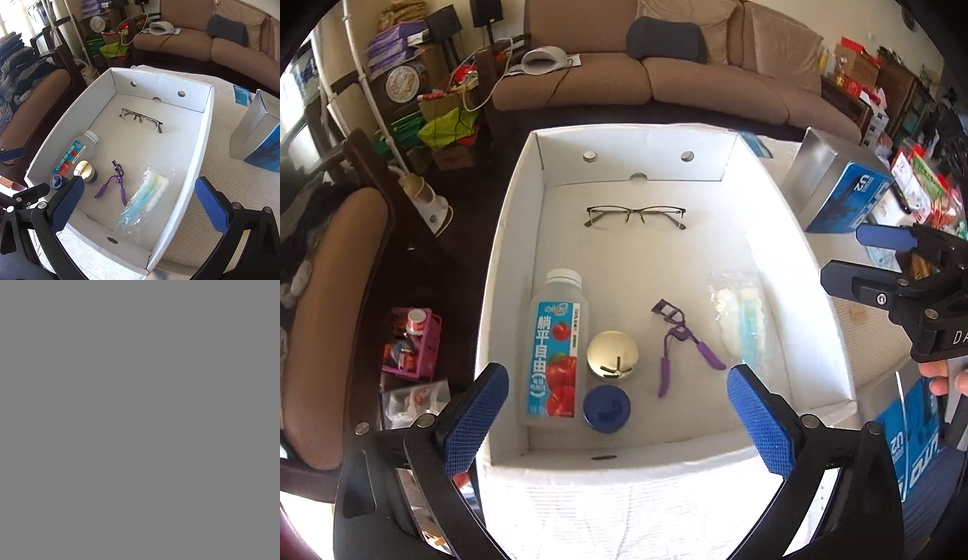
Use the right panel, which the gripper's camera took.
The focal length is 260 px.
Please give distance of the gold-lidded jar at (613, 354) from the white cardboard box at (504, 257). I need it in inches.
5.1 inches
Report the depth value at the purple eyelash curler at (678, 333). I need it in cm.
28.4 centimeters
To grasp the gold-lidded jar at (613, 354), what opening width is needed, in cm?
4.8 centimeters
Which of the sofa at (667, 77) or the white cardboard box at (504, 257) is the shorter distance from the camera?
The white cardboard box
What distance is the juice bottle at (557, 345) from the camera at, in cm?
23.1 centimeters
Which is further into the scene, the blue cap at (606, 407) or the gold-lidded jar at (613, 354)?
The gold-lidded jar
